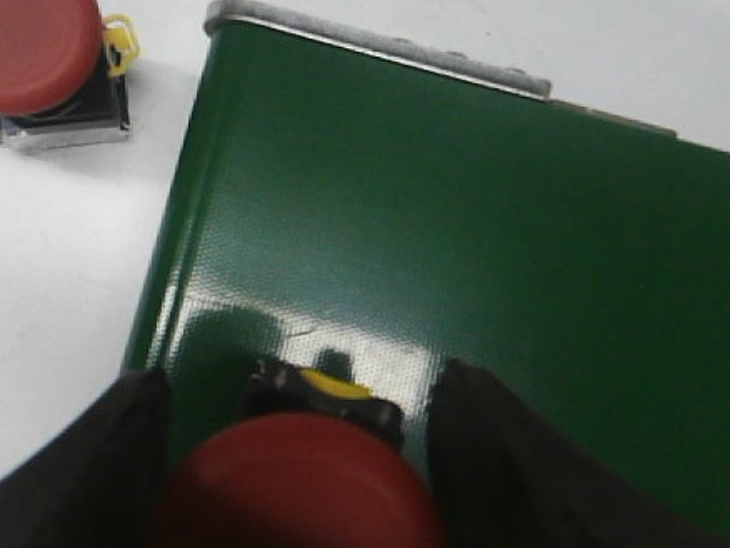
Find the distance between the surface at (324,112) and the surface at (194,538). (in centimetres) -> Approximately 11.1cm.
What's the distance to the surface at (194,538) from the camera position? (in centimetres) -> 9.8cm or so.
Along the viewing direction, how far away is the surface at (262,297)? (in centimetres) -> Somewhere near 17.9cm.
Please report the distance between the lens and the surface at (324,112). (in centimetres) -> Maybe 18.4cm.
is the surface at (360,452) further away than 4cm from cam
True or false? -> true
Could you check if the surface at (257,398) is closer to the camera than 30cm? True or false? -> true
